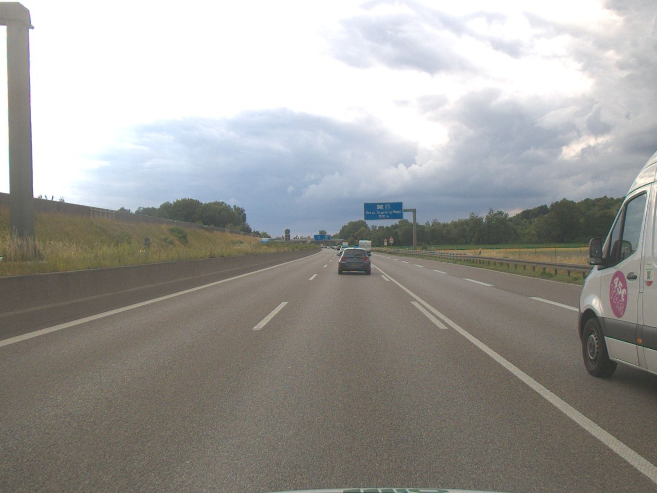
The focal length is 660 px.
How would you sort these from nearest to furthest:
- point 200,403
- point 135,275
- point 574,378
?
point 200,403 → point 574,378 → point 135,275

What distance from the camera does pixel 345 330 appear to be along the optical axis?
1217 cm

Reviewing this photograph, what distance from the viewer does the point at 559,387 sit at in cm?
720

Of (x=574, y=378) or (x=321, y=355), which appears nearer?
(x=574, y=378)

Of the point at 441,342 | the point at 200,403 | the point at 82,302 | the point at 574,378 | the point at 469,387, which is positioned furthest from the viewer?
the point at 82,302

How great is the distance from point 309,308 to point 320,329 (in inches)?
165

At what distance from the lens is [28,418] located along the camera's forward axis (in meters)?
6.03

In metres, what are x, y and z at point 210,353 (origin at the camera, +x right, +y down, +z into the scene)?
(-1.68, 1.45, 9.52)

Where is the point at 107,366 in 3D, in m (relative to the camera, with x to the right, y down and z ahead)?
(-2.78, 1.44, 8.51)

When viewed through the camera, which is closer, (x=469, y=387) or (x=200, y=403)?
(x=200, y=403)

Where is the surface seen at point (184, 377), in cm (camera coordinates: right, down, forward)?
(-167, 145, 780)

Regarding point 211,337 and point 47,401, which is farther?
point 211,337

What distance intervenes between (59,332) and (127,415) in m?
6.53

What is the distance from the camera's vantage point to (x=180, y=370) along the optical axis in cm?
822

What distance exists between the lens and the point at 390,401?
257 inches

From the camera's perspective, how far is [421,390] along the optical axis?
7.02 m

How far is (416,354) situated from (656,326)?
3626 millimetres

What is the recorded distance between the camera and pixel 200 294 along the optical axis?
69.5 ft

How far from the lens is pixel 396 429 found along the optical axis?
5.73 m

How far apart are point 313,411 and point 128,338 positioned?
19.5 ft

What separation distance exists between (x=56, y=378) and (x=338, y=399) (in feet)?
11.2

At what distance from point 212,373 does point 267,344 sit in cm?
245

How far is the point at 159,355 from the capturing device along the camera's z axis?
30.9 feet
